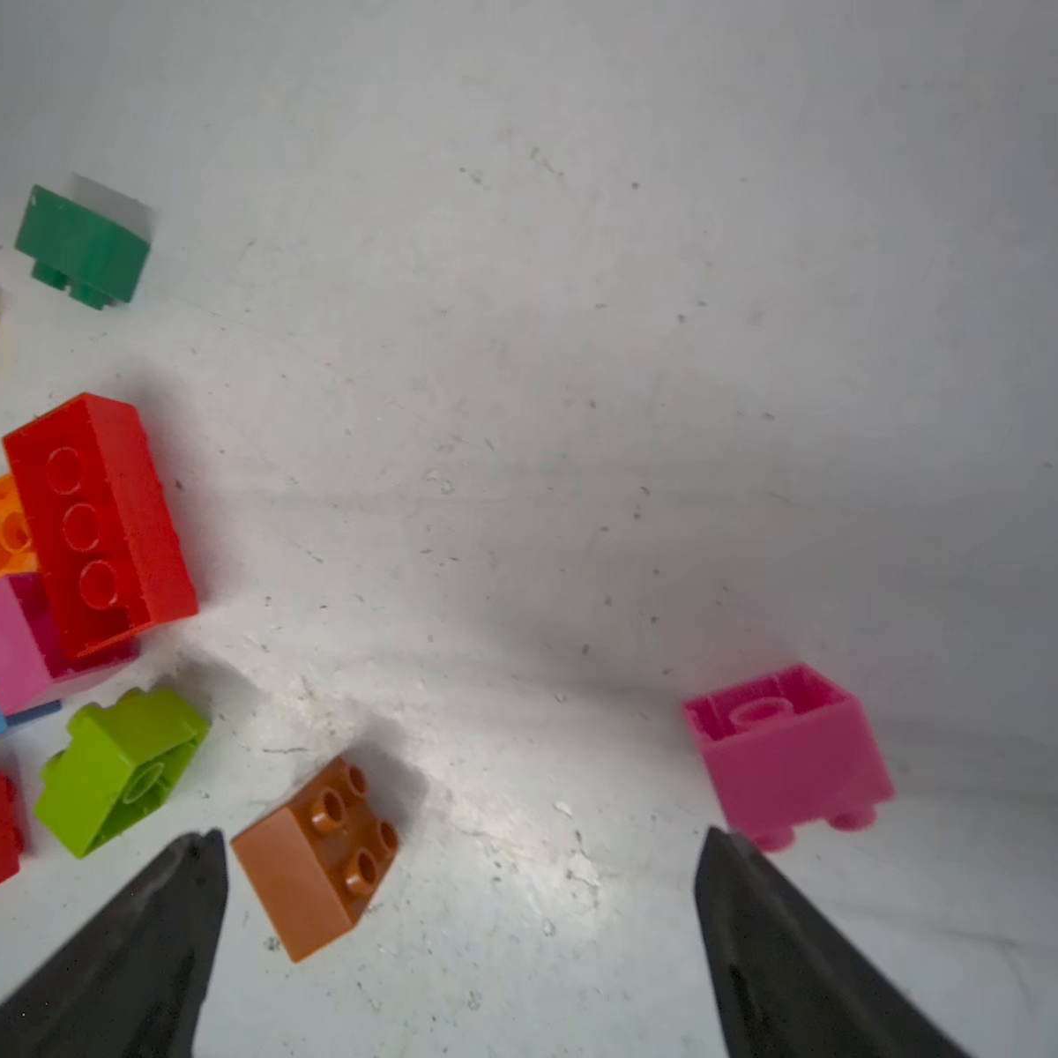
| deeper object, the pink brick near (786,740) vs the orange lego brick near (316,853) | orange lego brick |
